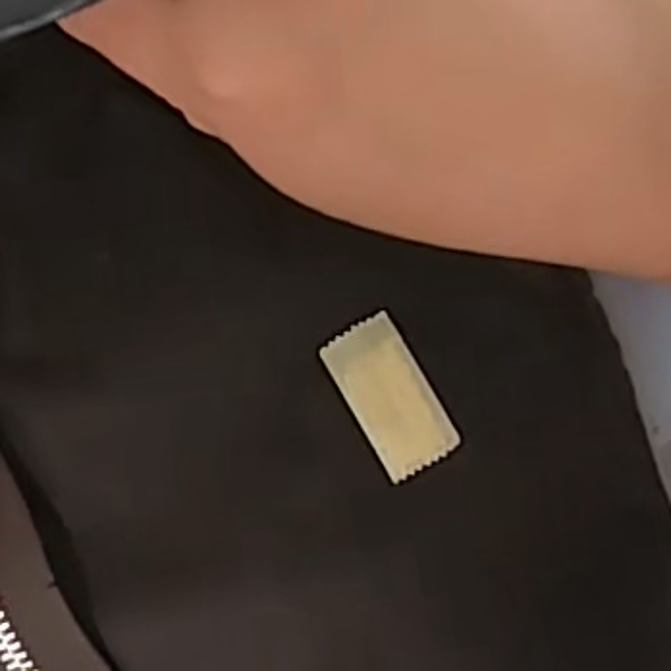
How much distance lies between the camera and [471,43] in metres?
0.194

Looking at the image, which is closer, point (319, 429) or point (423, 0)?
point (423, 0)

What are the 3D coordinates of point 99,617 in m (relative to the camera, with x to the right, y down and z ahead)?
(-0.052, 0.062, 0.234)

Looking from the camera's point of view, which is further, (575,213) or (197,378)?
(197,378)

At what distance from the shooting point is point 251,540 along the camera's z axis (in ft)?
0.775

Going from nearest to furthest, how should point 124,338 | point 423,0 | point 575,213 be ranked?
1. point 423,0
2. point 575,213
3. point 124,338

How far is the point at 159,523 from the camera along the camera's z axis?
9.28 inches

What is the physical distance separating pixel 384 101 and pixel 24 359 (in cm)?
9.8

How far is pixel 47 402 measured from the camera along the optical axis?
0.234 m

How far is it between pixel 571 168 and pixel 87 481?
0.122m

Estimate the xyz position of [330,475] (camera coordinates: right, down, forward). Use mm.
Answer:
(-1, 32, 242)

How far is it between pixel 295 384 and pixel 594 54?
0.310 ft

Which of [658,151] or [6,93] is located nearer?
[658,151]

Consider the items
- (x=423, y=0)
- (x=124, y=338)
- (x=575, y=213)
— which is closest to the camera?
(x=423, y=0)

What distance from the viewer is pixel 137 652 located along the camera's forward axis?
0.771ft

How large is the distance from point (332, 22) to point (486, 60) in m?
0.031

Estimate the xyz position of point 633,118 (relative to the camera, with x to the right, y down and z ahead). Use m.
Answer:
(0.056, -0.041, 0.204)

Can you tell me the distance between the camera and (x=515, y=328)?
0.248 metres

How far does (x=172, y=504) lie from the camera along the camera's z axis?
9.29 inches

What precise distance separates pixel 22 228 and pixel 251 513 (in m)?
0.079

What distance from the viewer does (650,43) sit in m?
0.207

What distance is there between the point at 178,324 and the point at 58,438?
1.42 inches

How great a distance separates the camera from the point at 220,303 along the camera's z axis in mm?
237
